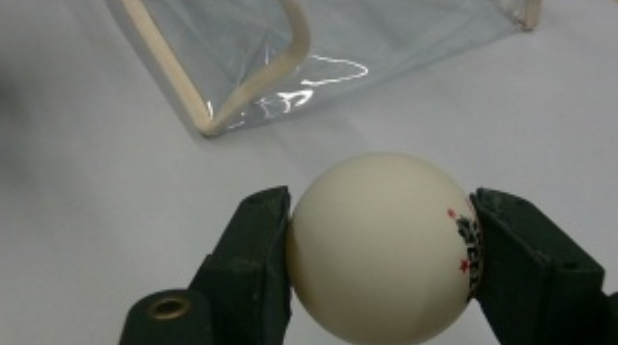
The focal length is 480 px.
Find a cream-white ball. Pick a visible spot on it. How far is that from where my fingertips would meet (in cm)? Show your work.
Where the fingertips would meet: pixel (380, 226), depth: about 11.2 cm
Cream-white ball: pixel (377, 251), depth: about 6.8 cm
Ahead = object depth - fingertip depth = 6.8 - 11.2 = -4.4 cm
Right of the fingertips: about -0.4 cm
Down from the fingertips: about 0.1 cm
Straight-line distance = sqrt(ahead^2 + right^2 + down^2) = sqrt((-4.4)^2 + (-0.4)^2 + 0.1^2) = 4.4 cm
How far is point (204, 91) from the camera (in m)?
0.267
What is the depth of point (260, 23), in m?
0.306
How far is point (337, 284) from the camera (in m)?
0.070
